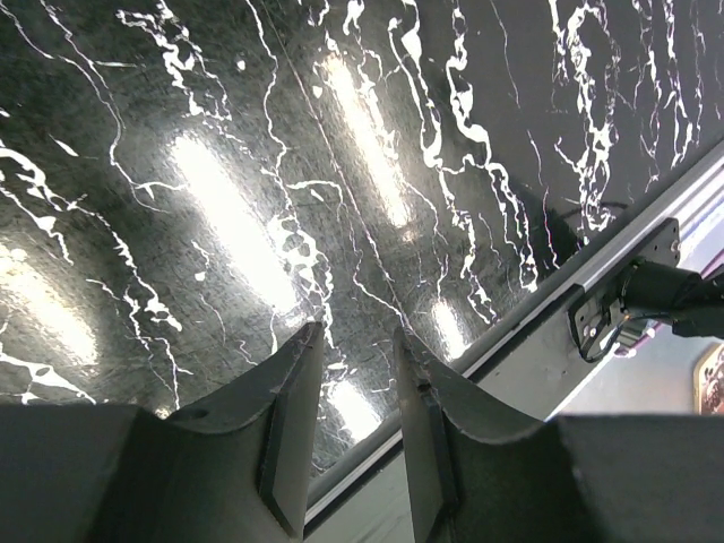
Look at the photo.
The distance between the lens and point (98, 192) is 9.1 in.
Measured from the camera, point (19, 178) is 8.4 in away.
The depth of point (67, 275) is 9.2 in.
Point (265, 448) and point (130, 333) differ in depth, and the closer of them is point (265, 448).
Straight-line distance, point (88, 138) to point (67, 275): 2.9 in.
